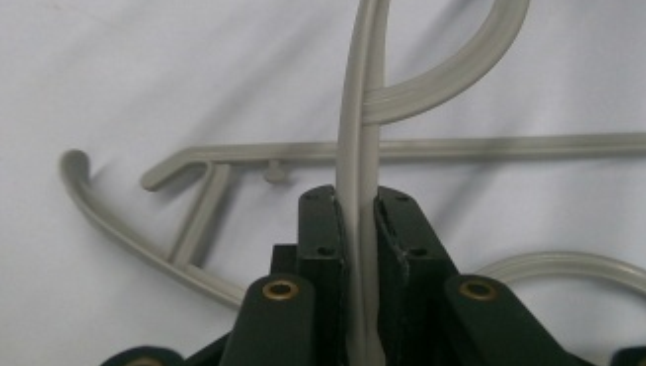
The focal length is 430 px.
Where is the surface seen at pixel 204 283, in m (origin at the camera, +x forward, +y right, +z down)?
(0.172, -0.048, 0.041)

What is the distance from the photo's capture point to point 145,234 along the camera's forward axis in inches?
7.47

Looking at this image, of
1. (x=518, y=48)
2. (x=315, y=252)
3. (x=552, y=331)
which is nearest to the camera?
(x=315, y=252)

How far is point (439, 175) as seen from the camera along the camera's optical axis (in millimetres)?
199

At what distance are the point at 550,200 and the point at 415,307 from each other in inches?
5.70

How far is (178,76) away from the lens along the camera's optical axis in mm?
229

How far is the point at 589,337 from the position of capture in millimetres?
166

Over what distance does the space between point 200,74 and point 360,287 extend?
0.587 feet

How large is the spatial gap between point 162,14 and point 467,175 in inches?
7.56

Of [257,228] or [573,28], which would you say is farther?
[573,28]

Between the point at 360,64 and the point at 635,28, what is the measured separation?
216 mm

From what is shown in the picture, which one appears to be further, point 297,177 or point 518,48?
point 518,48

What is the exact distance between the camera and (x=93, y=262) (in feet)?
0.61

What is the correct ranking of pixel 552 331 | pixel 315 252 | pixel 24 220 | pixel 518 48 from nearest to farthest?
1. pixel 315 252
2. pixel 552 331
3. pixel 24 220
4. pixel 518 48

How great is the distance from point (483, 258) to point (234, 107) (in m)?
0.14

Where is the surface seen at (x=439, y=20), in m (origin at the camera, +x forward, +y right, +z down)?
(0.240, 0.064, -0.089)

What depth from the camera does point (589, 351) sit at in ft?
0.54

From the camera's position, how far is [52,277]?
0.18 metres

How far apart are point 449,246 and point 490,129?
0.06m

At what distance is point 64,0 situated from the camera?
0.845ft

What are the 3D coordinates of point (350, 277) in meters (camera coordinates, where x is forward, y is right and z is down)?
(0.088, 0.006, 0.020)

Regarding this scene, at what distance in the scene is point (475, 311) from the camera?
0.216 ft

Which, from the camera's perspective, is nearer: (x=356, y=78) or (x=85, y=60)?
(x=356, y=78)
